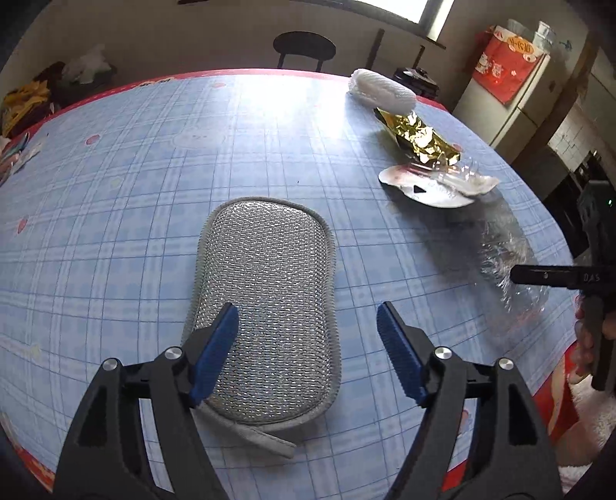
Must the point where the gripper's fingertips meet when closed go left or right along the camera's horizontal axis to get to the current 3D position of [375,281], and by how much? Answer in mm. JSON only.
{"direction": "right", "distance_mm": 52}

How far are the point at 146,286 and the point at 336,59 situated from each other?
1406 mm

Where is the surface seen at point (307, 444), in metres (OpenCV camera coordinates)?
(-0.001, 0.123, 0.109)

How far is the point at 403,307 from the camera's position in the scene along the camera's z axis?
0.560 feet

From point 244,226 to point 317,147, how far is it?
14.6 centimetres

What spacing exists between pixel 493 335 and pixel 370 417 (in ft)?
0.497

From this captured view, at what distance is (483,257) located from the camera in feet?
0.610

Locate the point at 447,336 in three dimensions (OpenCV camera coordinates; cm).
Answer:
(11.6, 7.5, 16.3)

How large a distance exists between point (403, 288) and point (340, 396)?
98 mm

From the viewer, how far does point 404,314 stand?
16.8cm

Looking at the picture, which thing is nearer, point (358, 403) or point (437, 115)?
point (358, 403)

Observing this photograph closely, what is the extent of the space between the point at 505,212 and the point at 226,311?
30.4 centimetres

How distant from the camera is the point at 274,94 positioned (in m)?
0.312

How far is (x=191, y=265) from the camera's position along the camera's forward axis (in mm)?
157

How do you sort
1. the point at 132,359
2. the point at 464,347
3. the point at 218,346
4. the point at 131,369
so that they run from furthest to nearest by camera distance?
the point at 464,347 → the point at 132,359 → the point at 218,346 → the point at 131,369

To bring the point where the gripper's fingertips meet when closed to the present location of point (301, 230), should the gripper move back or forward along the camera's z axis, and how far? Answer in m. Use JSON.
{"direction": "forward", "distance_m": 0.038}

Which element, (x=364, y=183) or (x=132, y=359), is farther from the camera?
(x=364, y=183)

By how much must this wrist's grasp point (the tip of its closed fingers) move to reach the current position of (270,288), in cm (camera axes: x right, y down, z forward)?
(-2.3, -1.0, 1.0)

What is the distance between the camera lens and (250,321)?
0.127 meters

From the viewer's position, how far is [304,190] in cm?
21.3

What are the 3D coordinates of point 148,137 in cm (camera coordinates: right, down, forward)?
(-19.7, -13.4, 21.9)

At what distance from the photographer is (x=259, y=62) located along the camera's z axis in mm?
911

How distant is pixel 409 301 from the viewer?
17.5 centimetres

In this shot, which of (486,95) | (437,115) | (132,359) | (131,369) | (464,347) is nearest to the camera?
(131,369)

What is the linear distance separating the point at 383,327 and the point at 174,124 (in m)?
0.315

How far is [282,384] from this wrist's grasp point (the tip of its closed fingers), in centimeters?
4.5

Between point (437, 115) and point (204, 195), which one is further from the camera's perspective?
point (437, 115)
